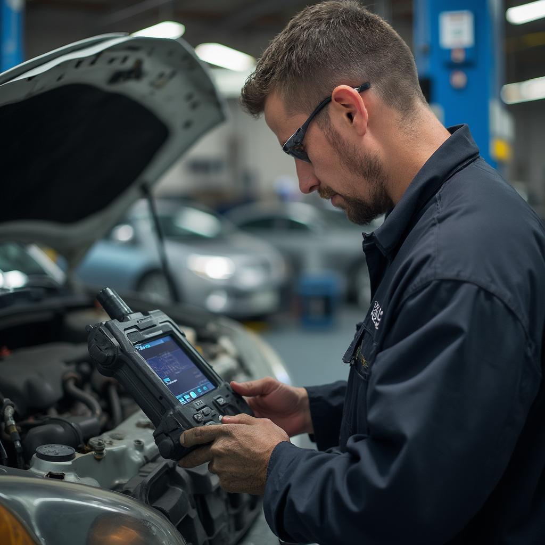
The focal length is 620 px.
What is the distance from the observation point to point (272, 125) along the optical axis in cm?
142

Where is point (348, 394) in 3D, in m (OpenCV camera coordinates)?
(0.17, 0.27, 1.35)

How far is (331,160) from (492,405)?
609 millimetres

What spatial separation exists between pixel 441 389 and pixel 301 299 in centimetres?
623

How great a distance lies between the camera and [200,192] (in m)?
17.3

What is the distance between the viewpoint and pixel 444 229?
108 cm

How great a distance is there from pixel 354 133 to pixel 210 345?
1.52 m

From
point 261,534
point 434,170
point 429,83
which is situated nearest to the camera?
point 434,170

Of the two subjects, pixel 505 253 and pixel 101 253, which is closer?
pixel 505 253

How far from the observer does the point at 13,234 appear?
2.62m

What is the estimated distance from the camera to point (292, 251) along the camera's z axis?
8.12 meters

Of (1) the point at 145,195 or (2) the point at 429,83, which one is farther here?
(2) the point at 429,83

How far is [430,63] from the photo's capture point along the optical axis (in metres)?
4.62

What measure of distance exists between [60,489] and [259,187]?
1723cm

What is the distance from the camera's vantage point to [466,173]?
3.89ft

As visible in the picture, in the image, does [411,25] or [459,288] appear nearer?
[459,288]

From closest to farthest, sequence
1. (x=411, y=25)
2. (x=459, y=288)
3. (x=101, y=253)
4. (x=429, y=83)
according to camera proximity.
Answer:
(x=459, y=288)
(x=429, y=83)
(x=101, y=253)
(x=411, y=25)

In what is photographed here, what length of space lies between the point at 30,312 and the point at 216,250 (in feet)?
13.6

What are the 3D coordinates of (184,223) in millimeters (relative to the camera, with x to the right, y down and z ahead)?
(-1012, -569, 7133)

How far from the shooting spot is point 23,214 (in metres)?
2.59

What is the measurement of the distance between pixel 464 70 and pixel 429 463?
4.27 m

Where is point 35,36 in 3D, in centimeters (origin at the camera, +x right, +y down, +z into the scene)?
(-518, -515, 1348)

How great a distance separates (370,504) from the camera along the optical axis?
100 cm
